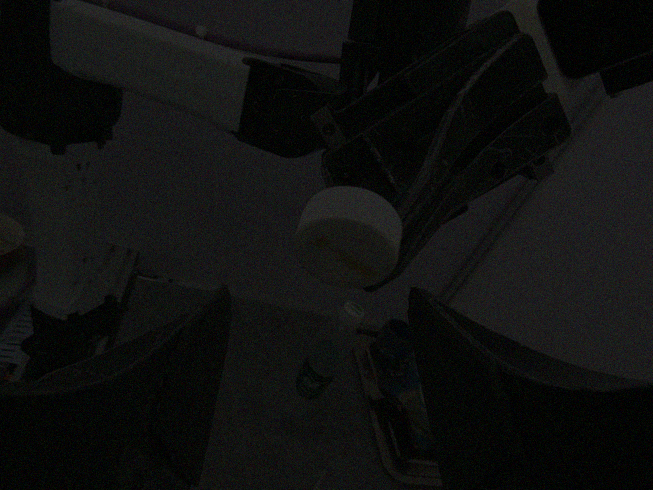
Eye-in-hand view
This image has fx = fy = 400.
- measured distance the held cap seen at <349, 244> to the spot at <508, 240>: 88.4 cm
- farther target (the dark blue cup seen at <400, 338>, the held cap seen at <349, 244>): the dark blue cup
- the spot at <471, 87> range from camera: 15.2 cm
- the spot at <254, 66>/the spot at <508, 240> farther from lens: the spot at <508, 240>
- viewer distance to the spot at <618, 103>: 73.3 cm
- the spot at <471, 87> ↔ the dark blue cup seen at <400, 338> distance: 77.2 cm
